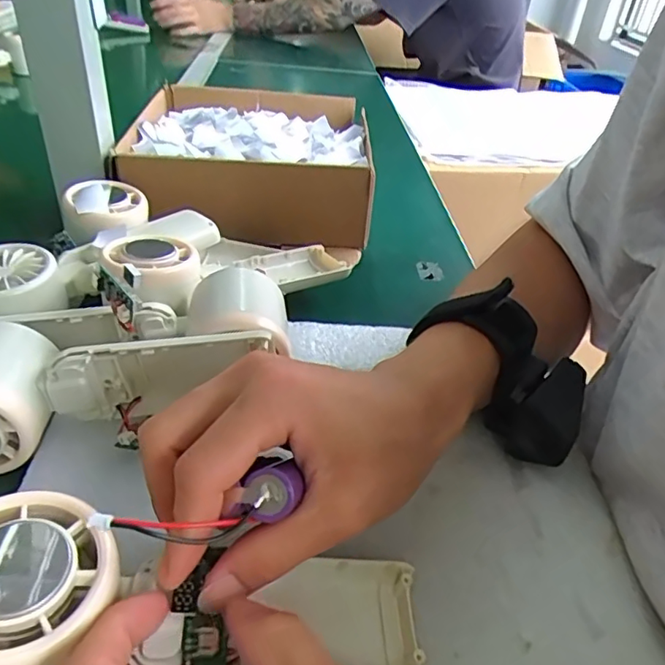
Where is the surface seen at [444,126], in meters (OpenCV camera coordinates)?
(0.258, -0.474, 1.294)

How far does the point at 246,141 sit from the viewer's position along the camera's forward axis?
1.574ft

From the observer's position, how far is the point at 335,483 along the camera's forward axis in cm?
19.6

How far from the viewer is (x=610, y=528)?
264 millimetres

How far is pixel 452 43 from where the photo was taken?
1.287m

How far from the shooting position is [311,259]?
1.374ft

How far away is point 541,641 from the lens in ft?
0.711

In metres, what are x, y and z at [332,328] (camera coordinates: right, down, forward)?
(0.000, -0.003, 0.367)

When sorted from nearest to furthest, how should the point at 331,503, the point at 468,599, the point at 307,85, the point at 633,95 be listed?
1. the point at 331,503
2. the point at 468,599
3. the point at 633,95
4. the point at 307,85

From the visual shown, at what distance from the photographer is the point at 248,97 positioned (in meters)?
0.613

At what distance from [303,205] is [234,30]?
42.37 inches

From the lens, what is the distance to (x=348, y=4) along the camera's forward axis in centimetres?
120.2

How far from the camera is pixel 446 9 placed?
1.240m

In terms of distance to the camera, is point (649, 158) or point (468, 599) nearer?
point (468, 599)

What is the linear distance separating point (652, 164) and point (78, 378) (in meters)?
0.287

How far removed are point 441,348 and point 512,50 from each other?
1286 millimetres

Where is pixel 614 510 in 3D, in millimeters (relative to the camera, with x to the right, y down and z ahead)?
(136, 86, 271)

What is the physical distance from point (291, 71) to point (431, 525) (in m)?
1.044

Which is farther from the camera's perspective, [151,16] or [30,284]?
[151,16]

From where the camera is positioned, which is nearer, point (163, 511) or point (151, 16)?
point (163, 511)

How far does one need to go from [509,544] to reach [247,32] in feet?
4.310

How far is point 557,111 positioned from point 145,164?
124.1 cm

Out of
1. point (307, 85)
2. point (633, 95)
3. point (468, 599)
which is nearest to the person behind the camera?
point (468, 599)
